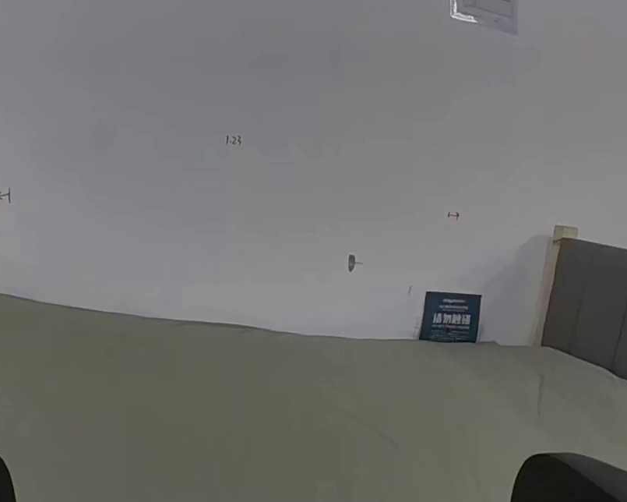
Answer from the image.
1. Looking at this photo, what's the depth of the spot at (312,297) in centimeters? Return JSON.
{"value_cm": 115.1}
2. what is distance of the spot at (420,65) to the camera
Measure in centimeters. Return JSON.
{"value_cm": 110.5}
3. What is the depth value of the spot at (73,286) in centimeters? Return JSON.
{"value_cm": 107.0}
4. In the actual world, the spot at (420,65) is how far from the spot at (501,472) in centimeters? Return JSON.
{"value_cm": 98.4}
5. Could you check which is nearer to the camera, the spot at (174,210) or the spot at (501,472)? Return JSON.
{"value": "spot at (501,472)"}
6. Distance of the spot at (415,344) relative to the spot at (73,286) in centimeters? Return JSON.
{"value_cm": 91.2}
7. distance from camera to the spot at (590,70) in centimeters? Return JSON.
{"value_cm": 116.0}
